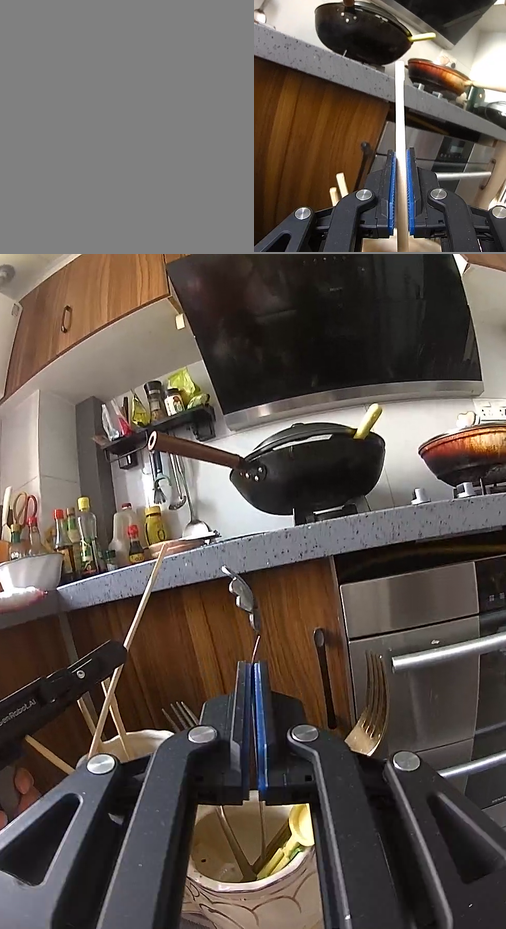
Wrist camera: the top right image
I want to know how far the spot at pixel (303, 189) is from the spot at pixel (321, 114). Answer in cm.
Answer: 15.4 cm
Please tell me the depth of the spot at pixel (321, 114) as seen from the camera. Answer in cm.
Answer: 33.7 cm
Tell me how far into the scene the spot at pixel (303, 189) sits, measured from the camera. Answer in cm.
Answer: 35.9 cm
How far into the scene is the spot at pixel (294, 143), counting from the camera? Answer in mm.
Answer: 326 mm
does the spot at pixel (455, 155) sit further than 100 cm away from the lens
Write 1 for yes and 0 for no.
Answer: 0
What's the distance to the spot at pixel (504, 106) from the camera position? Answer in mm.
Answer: 866 mm
